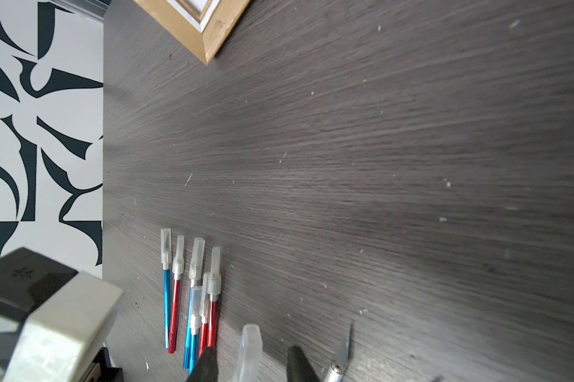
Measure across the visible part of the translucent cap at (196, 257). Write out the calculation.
True span ≈ 4.1 cm
Edges: (194, 279), (198, 237)
Span in pixels = sqrt((198 - 194)^2 + (279 - 237)^2) = 42 px
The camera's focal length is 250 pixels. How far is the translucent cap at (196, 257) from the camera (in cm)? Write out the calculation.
Distance from the camera = focal length * true span / span in pixels = 250 * 4.1 / 42 = 24.4 cm
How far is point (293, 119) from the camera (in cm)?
17.1
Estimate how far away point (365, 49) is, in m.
0.133
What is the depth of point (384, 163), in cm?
12.7
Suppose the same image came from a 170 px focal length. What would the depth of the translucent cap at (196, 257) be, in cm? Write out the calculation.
Distance from the camera = focal length * true span / span in pixels = 170 * 4.1 / 42 = 16.6 cm
